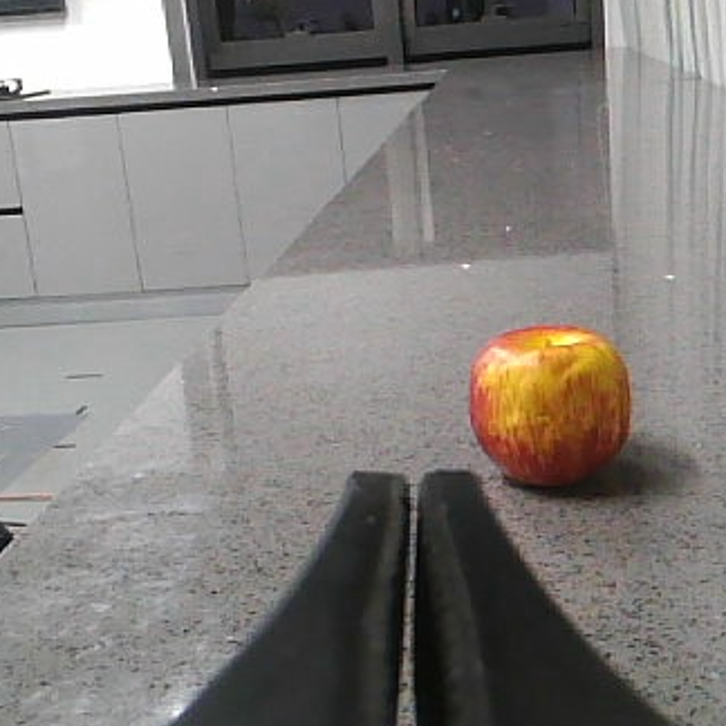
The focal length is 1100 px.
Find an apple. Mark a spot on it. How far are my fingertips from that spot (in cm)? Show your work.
Where the fingertips would meet: pixel (414, 551), depth ~ 12.0 cm
Apple: pixel (547, 384), depth ~ 46.8 cm
Forward = object depth - fingertip depth = 46.8 - 12.0 = 34.8 cm
Right of the fingertips ~ 5.7 cm
Down from the fingertips ~ 1.6 cm
Straight-line distance = sqrt(forward**2 + right**2 + down**2) = sqrt(34.8**2 + 5.7**2 + 1.6**2) = 35.3 cm
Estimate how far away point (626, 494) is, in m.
0.477
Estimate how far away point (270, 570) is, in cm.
43.8
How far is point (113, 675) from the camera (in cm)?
37.6
